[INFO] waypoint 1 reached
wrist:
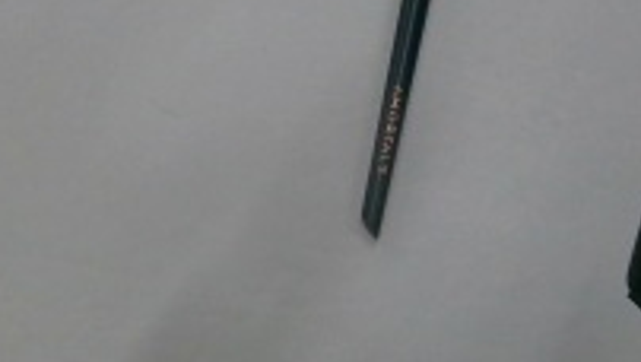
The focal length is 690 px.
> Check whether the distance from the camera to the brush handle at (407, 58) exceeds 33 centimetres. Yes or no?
no
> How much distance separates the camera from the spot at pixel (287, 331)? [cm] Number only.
16.4
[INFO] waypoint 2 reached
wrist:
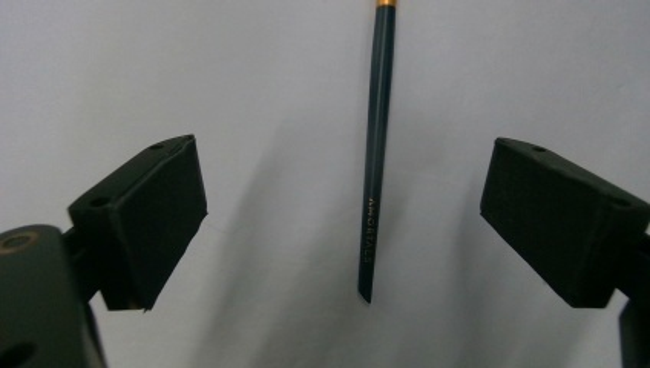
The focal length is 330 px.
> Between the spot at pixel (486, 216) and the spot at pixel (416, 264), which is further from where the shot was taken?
spot at pixel (416, 264)
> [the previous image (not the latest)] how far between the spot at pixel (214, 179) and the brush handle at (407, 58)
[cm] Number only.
6.0
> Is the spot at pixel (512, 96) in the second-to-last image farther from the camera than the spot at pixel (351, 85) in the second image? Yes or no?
yes
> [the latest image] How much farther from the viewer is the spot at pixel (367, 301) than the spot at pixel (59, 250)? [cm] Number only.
7.0
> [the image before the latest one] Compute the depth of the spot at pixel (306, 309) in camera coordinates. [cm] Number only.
16.6
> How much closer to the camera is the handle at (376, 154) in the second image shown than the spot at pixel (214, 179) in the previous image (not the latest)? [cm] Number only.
4.7
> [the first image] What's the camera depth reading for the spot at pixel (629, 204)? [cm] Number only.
18.0
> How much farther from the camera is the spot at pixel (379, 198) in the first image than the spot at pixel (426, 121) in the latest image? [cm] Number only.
4.6
